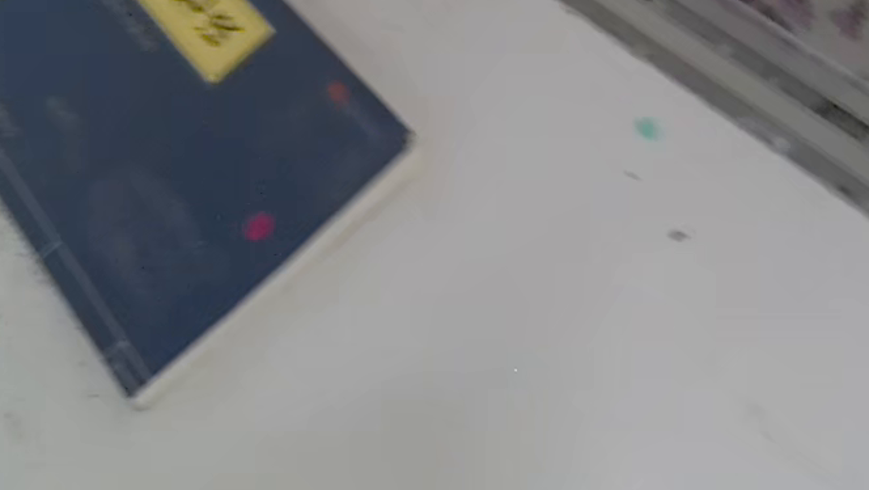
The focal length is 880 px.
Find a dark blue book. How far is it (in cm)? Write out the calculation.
Pixel: (181, 144)
Endpoints: (26, 235), (288, 6)
Size in the image = √((288 − 26)² + (235 − 6)²) = 348 px
True size ≈ 12.7 cm
Distance from the camera = focal length × true size / size in the image = 880 × 12.7 / 348 = 32.1 cm
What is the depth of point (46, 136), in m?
0.340
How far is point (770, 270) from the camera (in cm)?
29.1
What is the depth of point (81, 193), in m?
0.328
